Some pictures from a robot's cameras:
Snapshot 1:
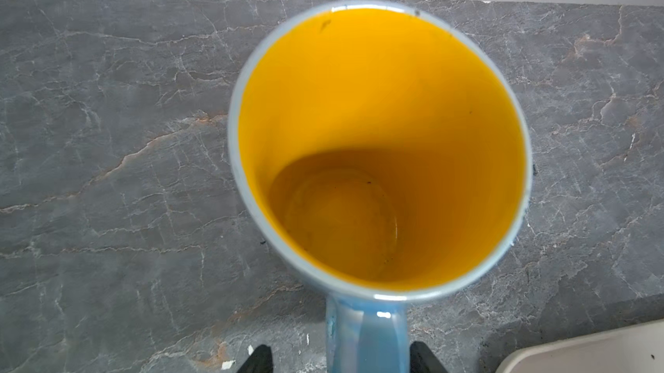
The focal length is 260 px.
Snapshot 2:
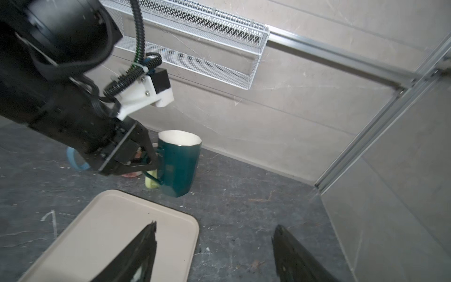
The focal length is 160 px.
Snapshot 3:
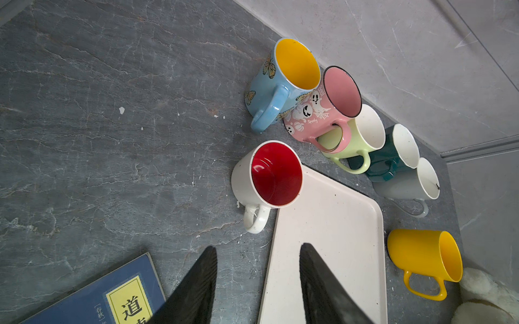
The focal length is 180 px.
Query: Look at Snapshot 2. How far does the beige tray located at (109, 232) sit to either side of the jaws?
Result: Left 241mm
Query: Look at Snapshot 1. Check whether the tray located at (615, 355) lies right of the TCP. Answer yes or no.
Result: Yes
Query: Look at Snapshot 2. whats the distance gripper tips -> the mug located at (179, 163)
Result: 196mm
